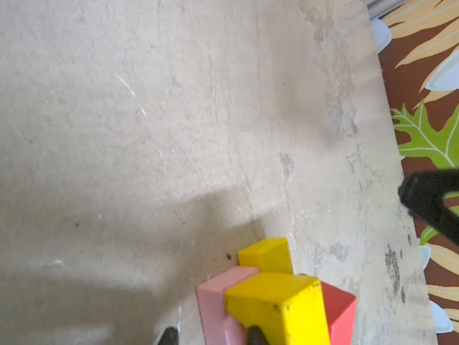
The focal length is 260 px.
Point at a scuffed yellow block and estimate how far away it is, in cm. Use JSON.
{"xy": [267, 256], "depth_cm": 13.3}
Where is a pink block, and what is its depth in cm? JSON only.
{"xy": [223, 329], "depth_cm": 10.8}
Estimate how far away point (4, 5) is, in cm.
8.3
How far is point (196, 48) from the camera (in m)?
0.139
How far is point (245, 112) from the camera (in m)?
0.160
